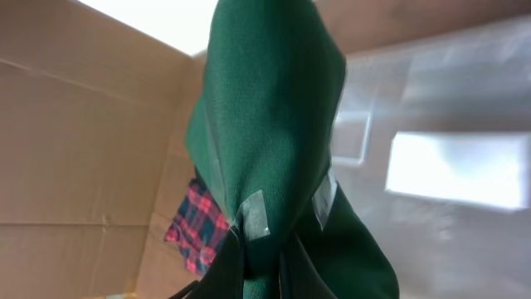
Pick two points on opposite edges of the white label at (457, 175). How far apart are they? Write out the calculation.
Physical size: about 7.3 cm
Opposite edges: (457, 134), (457, 202)
Size in the image = 202 - 134 = 68 px
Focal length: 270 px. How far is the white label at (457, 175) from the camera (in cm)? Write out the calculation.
Distance from the camera = focal length * physical size / size in the image = 270 * 7.3 / 68 = 29.0 cm
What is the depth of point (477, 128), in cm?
27.8
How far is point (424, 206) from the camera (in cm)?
29.9
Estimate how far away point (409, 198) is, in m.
0.313
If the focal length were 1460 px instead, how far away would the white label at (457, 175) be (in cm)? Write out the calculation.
Distance from the camera = focal length * physical size / size in the image = 1460 * 7.3 / 68 = 156.7 cm
